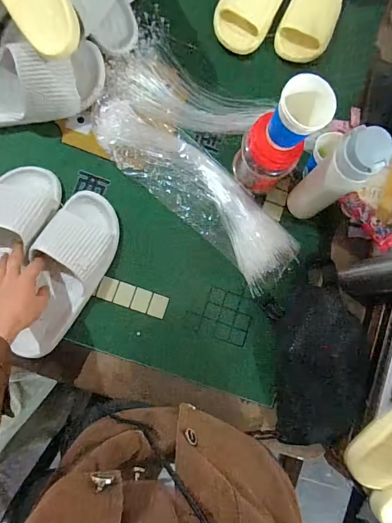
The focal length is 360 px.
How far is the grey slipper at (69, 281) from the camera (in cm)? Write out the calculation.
Opposite edges: (103, 197), (15, 354)
Real size across the view ≈ 29.8 cm
Size in the image = √((103 − 15)² + (354 − 197)²) = 180 px
Distance = focal length × real size / size in the image = 360 × 29.8 / 180 = 59.6 cm
